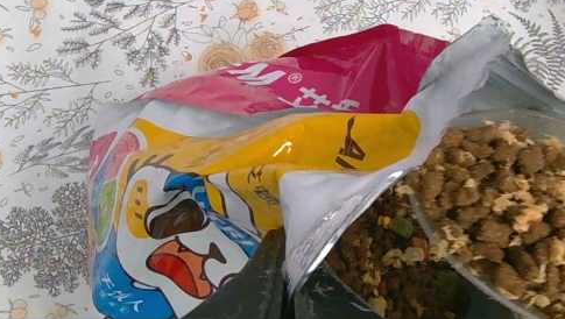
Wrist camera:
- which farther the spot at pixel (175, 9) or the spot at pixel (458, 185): the spot at pixel (175, 9)
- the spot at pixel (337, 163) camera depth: 16.1 centimeters
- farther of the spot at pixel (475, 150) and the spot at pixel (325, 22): the spot at pixel (325, 22)
